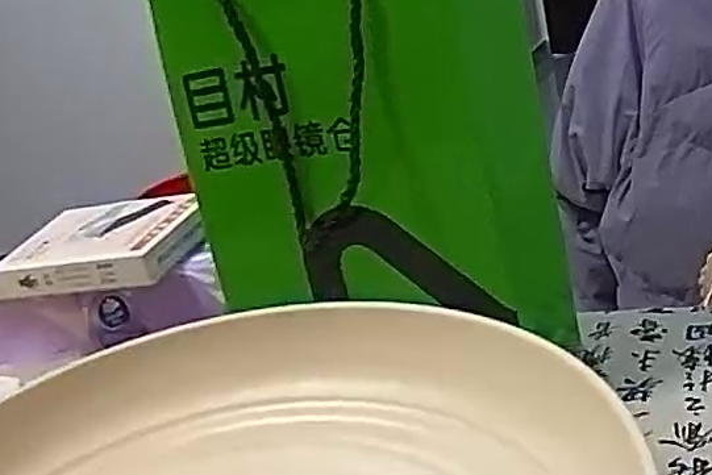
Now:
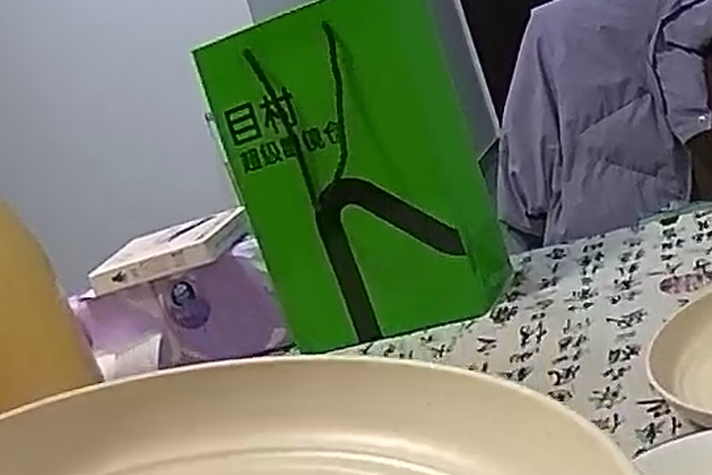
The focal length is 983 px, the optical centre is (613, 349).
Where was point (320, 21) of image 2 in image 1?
out of view
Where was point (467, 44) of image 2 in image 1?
out of view
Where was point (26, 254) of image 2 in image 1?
out of view
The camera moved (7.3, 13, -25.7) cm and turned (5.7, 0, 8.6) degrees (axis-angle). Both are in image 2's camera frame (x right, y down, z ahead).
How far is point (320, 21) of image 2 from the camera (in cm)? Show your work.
Match in image 1: out of view, so can't triangulate
Depth by eye ≈ 68.9 cm
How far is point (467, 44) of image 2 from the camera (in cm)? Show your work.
Match in image 1: out of view, so can't triangulate
Depth by eye ≈ 493.5 cm
